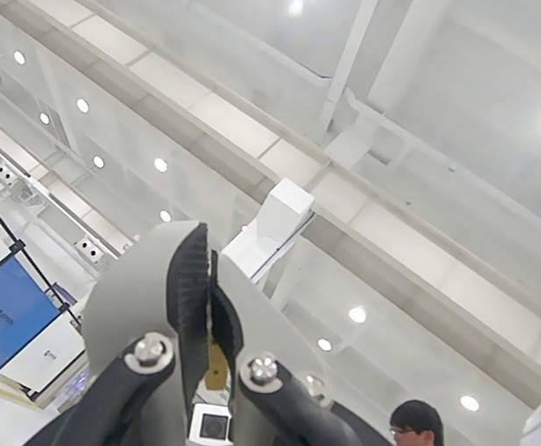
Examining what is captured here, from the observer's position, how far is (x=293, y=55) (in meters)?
4.896

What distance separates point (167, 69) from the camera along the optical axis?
5.597 meters

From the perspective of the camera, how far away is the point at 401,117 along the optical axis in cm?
459.2

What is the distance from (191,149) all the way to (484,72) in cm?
340.9

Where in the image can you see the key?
(217, 368)

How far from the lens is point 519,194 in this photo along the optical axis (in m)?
4.402

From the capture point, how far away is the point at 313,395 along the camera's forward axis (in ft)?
0.292

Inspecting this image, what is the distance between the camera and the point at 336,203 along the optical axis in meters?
4.956

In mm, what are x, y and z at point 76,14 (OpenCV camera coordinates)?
(-2646, -2870, 5680)

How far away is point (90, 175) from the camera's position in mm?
7063

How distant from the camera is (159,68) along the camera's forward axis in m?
5.572

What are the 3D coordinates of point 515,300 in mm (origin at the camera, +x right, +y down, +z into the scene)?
(2683, 851, 4791)
